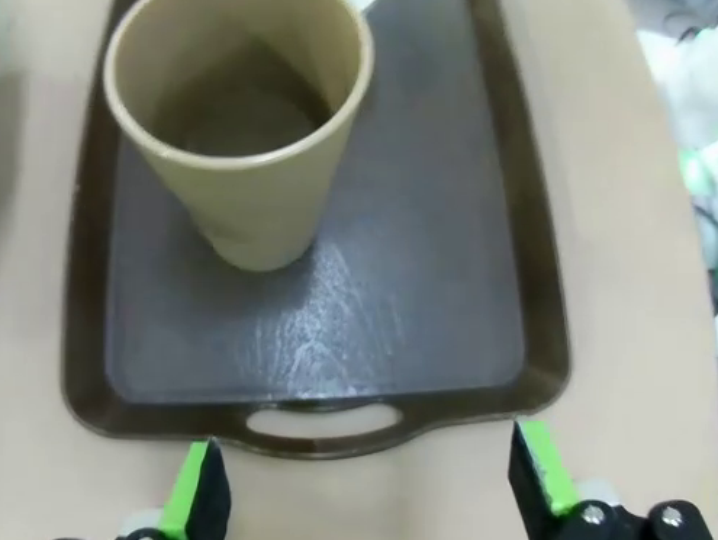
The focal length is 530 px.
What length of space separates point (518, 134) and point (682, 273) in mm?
168

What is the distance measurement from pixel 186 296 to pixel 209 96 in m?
0.12

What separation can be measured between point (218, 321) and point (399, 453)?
129mm

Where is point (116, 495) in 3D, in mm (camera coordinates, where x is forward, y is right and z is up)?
(260, -137, -130)

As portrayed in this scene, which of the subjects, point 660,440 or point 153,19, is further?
point 660,440

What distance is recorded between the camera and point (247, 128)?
258 millimetres

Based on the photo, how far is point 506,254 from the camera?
328 millimetres

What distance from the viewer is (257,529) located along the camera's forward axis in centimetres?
26.8

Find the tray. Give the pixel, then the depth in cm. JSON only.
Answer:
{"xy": [431, 302], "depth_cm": 31.3}

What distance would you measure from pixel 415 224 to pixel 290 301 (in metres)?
0.09

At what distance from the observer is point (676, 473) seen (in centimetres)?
30.9

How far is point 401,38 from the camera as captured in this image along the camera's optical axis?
363 mm

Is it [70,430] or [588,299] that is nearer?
[70,430]

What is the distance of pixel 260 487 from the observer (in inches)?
10.81

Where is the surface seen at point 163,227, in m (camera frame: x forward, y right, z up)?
(0.303, -0.118, 0.026)

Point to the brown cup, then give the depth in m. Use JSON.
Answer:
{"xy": [238, 112], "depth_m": 0.250}

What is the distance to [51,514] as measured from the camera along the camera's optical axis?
24.9cm

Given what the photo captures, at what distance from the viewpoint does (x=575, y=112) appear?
373 millimetres
